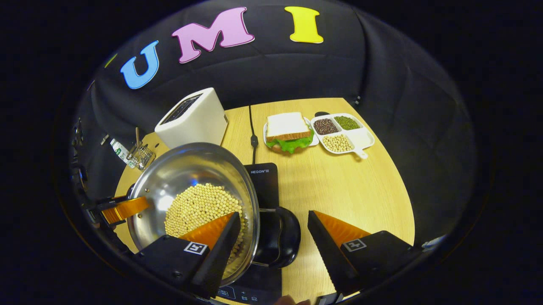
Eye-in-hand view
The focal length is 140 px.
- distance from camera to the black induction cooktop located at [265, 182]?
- It's about 22.6 cm away.
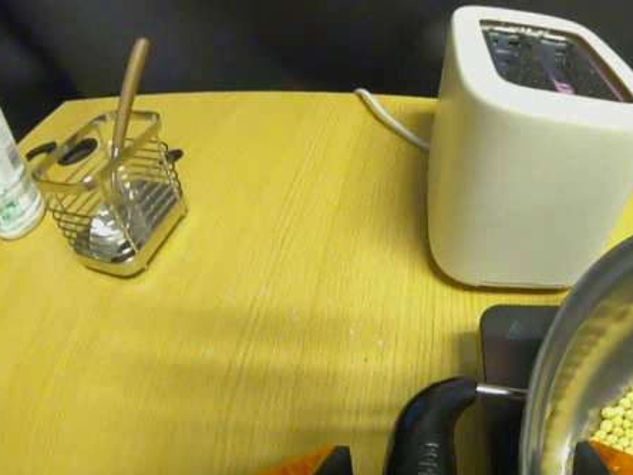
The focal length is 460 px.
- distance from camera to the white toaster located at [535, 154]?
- It's about 20.5 cm away.
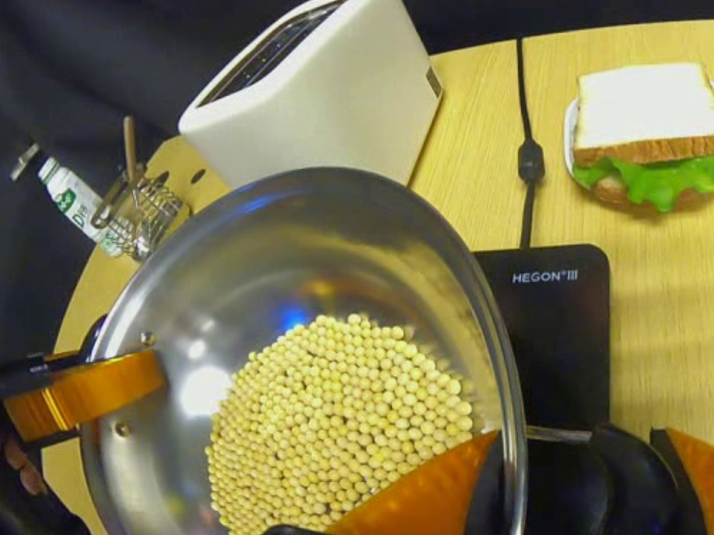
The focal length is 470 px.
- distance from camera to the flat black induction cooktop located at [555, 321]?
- It's about 19.1 cm away.
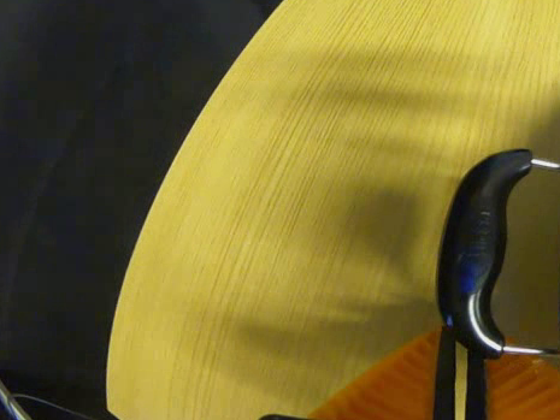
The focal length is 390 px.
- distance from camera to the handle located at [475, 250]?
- It's about 10.7 cm away.
